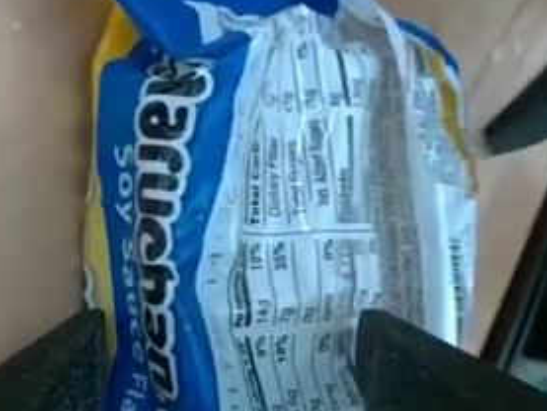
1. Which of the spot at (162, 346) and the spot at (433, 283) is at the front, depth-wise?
The spot at (162, 346).
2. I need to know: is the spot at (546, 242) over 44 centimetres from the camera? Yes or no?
No.
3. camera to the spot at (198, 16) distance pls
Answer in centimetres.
10.7 centimetres.
